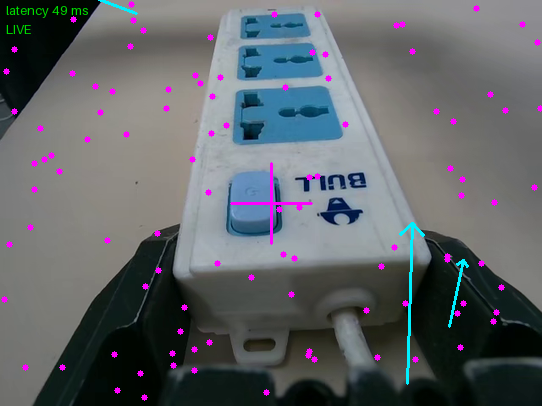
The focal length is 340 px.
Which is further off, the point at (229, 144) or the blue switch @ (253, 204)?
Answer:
point at (229, 144)
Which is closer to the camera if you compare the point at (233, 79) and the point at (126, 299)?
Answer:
point at (126, 299)
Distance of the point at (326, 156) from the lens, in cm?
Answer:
9.1
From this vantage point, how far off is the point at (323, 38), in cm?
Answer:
15.3
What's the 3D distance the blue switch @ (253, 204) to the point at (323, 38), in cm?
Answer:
11.2
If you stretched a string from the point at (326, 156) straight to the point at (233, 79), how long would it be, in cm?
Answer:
5.8
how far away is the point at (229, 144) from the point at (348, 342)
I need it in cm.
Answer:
6.1
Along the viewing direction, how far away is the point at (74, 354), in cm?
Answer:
5.6
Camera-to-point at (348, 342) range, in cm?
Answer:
7.2
